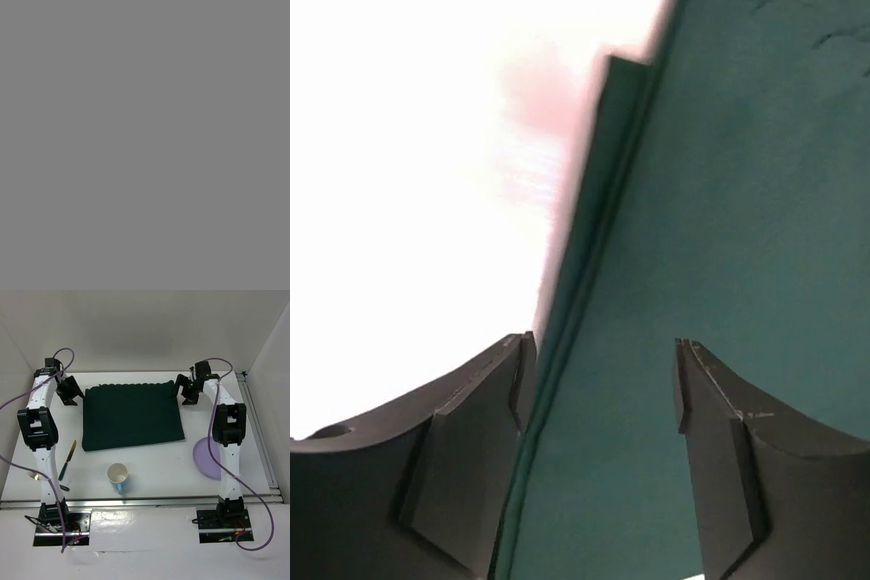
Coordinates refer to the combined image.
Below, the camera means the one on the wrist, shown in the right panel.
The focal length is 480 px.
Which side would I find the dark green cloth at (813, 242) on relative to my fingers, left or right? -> right
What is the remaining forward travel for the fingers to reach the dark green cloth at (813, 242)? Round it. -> ~8cm
